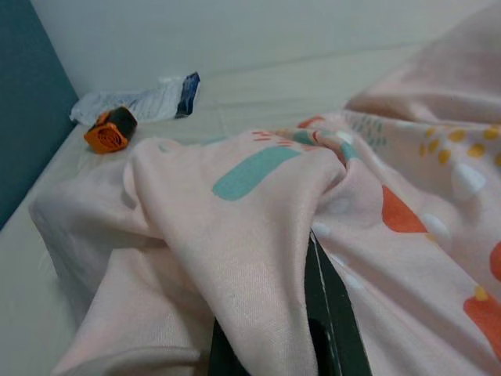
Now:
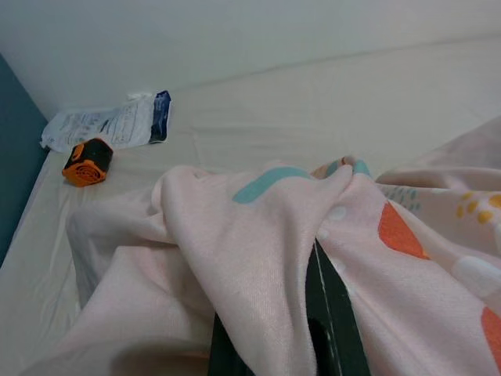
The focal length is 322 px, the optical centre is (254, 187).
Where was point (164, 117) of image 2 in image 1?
[192, 95]
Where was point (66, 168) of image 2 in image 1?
[89, 132]
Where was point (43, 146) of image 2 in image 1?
[71, 118]
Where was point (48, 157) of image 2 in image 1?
[75, 129]
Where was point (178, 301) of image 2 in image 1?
moved
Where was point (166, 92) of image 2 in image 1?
[196, 74]
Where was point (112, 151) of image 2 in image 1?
[136, 123]
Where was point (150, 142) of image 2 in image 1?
[176, 117]
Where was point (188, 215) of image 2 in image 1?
moved
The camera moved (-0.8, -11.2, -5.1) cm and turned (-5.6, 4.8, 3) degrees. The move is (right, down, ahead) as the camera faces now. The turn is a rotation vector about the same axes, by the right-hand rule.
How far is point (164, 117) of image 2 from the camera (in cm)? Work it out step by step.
Same point in image 1: (192, 95)
Lens distortion: small
With the camera's turn undone = (192, 95) rotated by (5.6, -4.8, -3) degrees = (155, 62)
Parallax in y = 62 − 117 = -55 px
Pixels from centre = 62 − 187 = -125 px
Depth = (focal length × move down − pixels from centre × move ahead) ÷ parallax = (322 × (-11.2) − (-125) × (-5.1)) ÷ (-55) = (-3606.4 − 637.5) ÷ (-55) = -4243.9 ÷ (-55) = 77.2 cm
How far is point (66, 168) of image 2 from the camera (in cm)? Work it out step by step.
Same point in image 1: (89, 132)
Lens distortion: small
With the camera's turn undone = (89, 132) rotated by (5.6, -4.8, -3) degrees = (46, 106)
Parallax in y = 106 − 168 = -62 px
Pixels from centre = 106 − 187 = -81 px
Depth = (focal length × move down − pixels from centre × move ahead) ÷ parallax = (322 × (-11.2) − (-81) × (-5.1)) ÷ (-62) = (-3606.4 − 413.1) ÷ (-62) = -4019.5 ÷ (-62) = 64.8 cm
